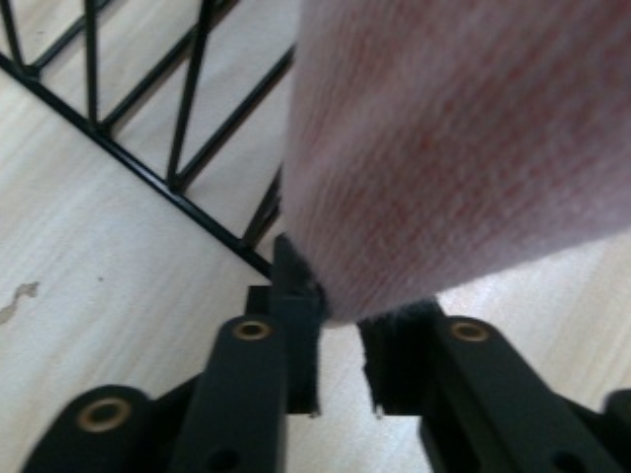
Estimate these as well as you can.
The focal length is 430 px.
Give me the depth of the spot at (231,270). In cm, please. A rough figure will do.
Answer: approximately 15 cm
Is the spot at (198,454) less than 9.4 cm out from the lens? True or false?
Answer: true
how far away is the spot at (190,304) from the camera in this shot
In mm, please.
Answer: approximately 142 mm
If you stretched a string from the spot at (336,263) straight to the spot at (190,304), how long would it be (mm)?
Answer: approximately 78 mm
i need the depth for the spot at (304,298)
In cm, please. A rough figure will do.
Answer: approximately 8 cm
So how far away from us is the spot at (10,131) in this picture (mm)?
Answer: approximately 143 mm
